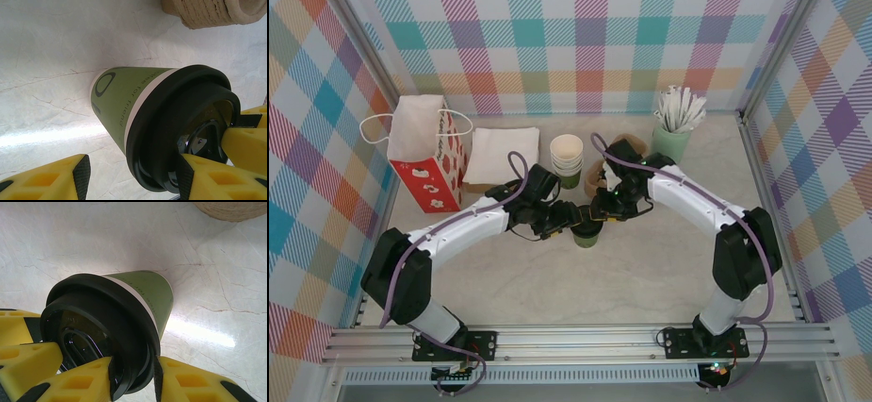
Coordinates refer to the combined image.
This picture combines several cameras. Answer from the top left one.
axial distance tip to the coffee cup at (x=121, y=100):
1.2in
